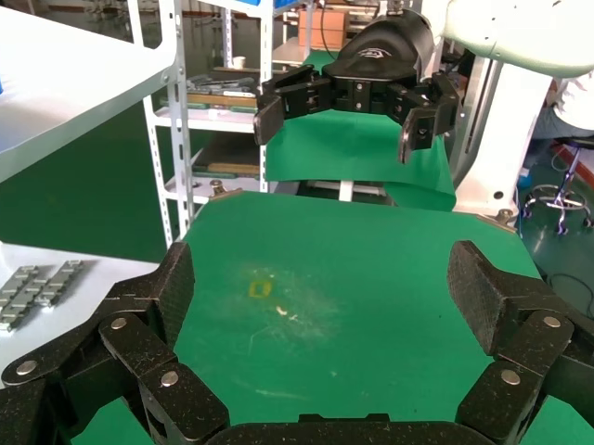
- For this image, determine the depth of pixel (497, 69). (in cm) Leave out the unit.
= 193.3
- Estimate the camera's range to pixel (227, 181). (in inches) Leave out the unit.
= 80.8
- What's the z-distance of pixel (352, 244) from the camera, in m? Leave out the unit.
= 0.725
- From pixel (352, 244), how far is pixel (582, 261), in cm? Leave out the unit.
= 218.7
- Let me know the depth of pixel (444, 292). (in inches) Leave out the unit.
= 24.8
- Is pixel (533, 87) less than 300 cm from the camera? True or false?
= True.
